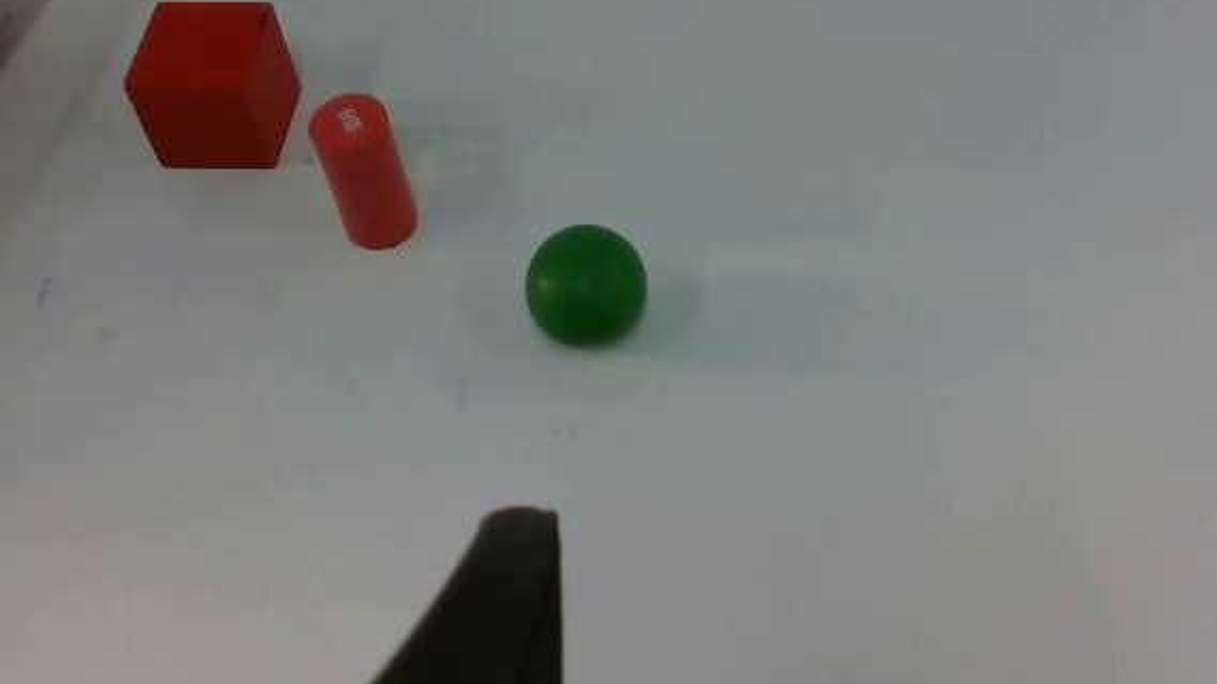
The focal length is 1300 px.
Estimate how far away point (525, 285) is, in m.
0.469
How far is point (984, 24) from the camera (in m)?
0.574
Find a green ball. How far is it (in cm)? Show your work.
Location: (584, 276)
Edge pixels: (586, 225), (586, 345)
Size in pixels = 345 − 225 = 120 px
Real size ≈ 4.3 cm
Depth = focal length × real size ÷ size in pixels = 1300 × 4.3 ÷ 120 = 46.6 cm
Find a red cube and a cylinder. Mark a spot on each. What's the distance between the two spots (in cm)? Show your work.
Red cube: pixel (214, 88), depth ≈ 50.5 cm
Cylinder: pixel (351, 127), depth ≈ 46.9 cm
Gap in the image plane ≈ 6.2 cm
Depth gap = 50.5 − 46.9 = 3.6 cm
Distance = √(gap in the image plane² + depth gap²) = √(6.2² + 3.6²) = 7.2 cm
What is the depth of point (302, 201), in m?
0.531
